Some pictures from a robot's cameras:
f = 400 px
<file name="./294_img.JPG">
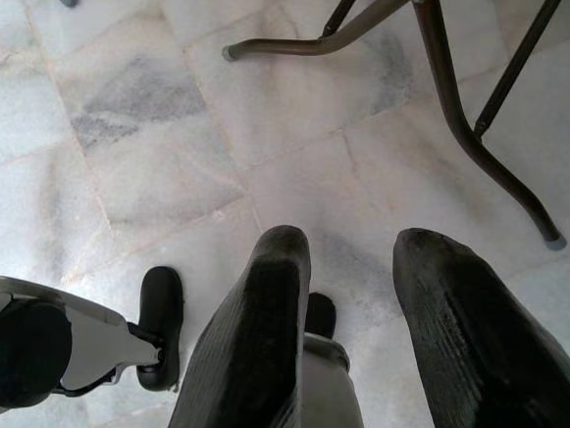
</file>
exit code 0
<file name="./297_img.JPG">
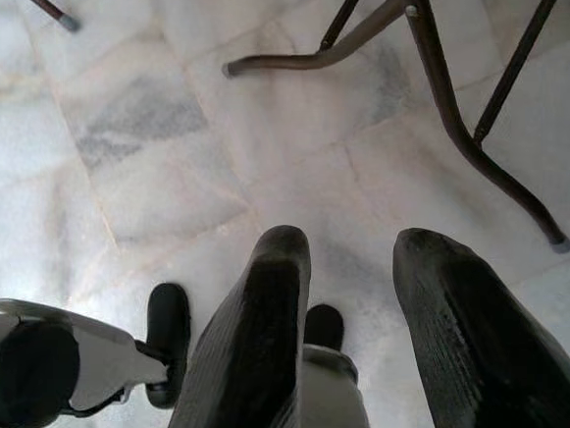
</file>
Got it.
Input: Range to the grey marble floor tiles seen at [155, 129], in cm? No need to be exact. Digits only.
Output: 76
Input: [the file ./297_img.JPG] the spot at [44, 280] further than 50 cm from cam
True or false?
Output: True
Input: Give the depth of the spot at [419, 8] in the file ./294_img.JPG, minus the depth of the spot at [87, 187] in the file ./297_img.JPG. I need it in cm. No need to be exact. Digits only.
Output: -40
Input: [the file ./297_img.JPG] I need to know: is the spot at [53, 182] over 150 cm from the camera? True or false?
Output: False
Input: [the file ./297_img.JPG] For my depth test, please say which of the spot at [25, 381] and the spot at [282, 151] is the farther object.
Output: spot at [282, 151]
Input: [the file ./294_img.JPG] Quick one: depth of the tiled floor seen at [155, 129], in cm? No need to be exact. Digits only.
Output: 74
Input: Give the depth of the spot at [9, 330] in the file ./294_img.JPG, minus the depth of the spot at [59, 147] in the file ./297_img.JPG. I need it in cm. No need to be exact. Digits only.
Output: -48
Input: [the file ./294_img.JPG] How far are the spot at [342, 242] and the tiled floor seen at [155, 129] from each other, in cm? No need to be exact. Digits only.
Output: 40
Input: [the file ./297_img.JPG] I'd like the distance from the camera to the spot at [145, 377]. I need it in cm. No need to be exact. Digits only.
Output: 53
